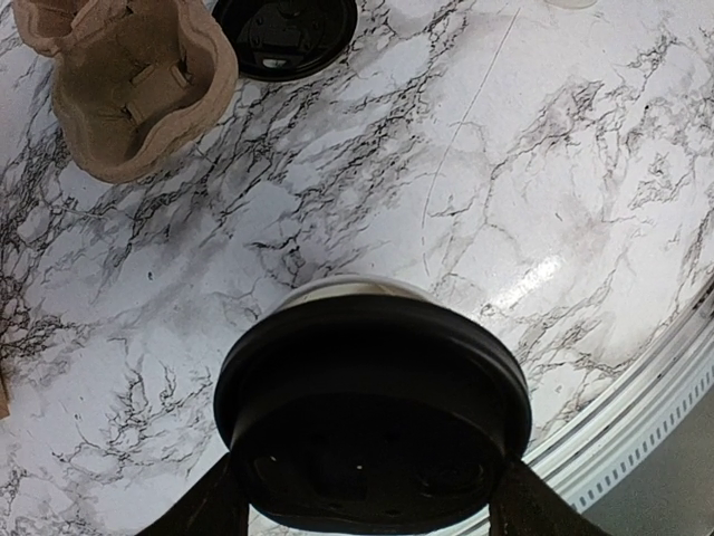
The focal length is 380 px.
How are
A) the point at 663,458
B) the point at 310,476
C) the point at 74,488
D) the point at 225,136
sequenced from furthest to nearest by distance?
the point at 663,458 > the point at 74,488 > the point at 225,136 > the point at 310,476

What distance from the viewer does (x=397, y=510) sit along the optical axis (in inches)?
3.52

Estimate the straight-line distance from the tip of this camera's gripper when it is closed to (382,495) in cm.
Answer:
0.8

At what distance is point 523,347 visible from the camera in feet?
0.81

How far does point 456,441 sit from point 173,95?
233 mm

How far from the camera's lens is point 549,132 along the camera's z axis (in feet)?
0.76

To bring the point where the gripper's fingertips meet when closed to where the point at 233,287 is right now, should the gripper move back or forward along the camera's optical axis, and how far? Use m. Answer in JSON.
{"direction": "forward", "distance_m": 0.134}

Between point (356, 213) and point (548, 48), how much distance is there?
193mm

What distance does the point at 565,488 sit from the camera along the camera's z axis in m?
0.28

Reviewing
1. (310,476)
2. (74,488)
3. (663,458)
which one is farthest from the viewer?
(663,458)

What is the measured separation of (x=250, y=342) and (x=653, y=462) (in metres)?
0.43

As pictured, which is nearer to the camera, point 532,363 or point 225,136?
point 225,136

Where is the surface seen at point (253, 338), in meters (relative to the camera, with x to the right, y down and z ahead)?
(-0.026, 0.015, 0.084)

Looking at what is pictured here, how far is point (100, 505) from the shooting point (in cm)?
24.0

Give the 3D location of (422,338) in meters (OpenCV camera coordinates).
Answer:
(0.012, 0.013, 0.078)

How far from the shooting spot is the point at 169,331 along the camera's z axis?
0.23 m

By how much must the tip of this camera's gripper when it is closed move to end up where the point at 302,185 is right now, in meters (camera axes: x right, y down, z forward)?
(-0.038, -0.107, 0.129)

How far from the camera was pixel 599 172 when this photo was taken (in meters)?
0.24

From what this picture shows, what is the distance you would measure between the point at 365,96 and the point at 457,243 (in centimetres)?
11.0

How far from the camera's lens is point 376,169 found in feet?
0.74

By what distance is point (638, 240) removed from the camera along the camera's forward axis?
247 millimetres

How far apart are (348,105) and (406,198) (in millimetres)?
69

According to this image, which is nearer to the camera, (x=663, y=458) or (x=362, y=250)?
(x=362, y=250)

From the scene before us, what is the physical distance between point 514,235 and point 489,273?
0.103 feet

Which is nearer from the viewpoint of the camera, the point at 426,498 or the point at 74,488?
the point at 426,498

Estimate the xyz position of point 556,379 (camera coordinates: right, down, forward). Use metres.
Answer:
(0.146, 0.079, 0.254)

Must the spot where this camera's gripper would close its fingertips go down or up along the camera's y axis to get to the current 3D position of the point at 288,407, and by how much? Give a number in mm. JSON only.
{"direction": "up", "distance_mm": 26}
